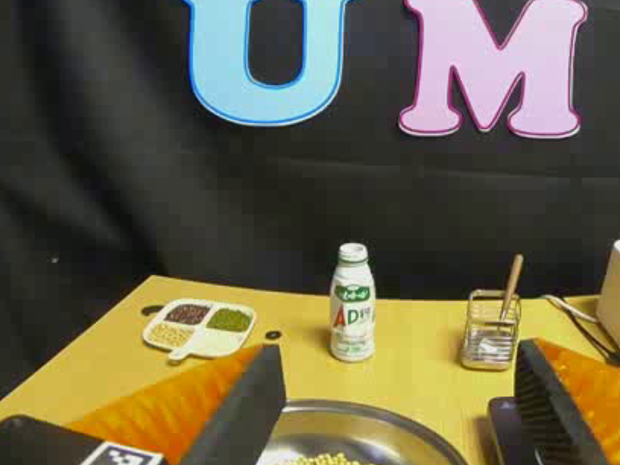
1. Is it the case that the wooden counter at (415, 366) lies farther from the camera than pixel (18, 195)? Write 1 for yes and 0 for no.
0
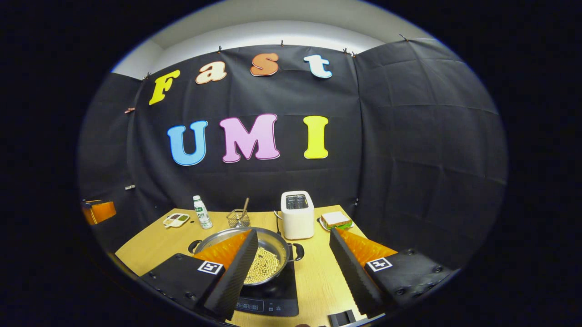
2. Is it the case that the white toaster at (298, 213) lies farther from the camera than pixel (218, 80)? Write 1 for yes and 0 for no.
0
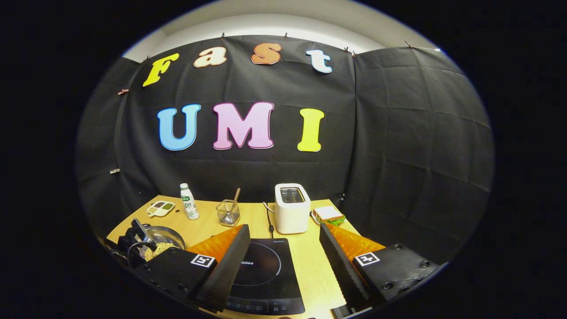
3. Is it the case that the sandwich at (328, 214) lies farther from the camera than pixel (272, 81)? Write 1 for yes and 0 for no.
0
